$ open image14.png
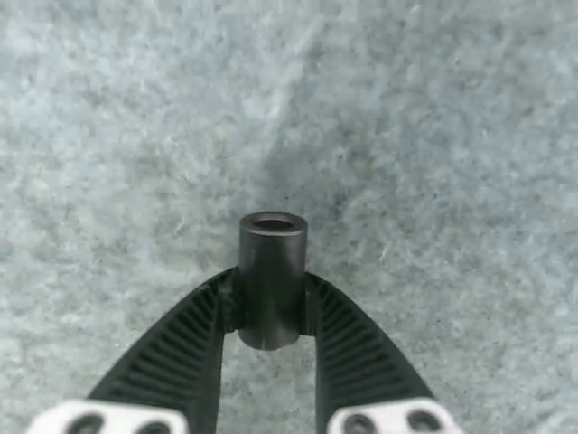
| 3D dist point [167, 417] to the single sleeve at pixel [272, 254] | 45 millimetres |
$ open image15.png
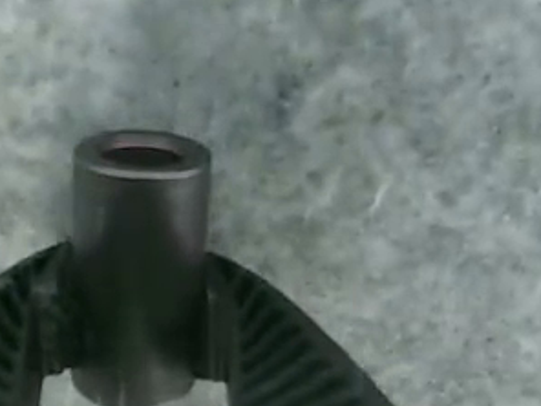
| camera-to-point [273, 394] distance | 98 millimetres |
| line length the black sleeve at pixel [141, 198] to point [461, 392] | 67 millimetres |
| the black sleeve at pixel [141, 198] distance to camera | 104 millimetres |
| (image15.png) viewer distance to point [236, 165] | 124 millimetres |
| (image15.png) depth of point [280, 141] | 124 millimetres |
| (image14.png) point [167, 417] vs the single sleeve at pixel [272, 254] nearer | point [167, 417] |
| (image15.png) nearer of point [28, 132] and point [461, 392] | point [28, 132] |
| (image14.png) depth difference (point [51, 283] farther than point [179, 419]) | 55 millimetres |
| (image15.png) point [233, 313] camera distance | 111 millimetres |
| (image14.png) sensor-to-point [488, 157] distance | 125 millimetres |
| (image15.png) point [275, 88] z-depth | 122 millimetres |
